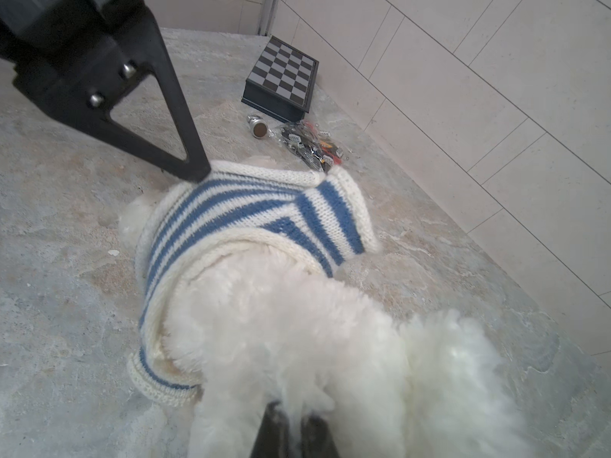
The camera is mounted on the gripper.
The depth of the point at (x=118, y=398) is 18.9 cm.
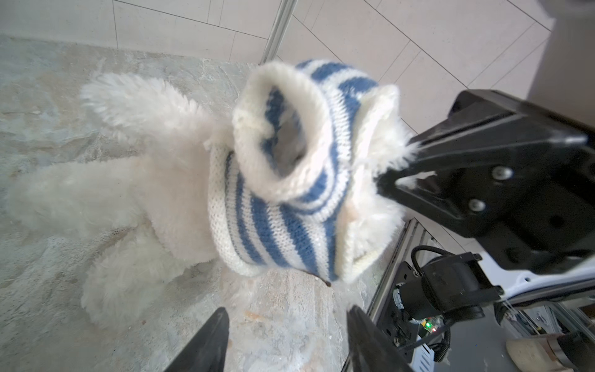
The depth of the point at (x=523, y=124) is 10.6 cm.
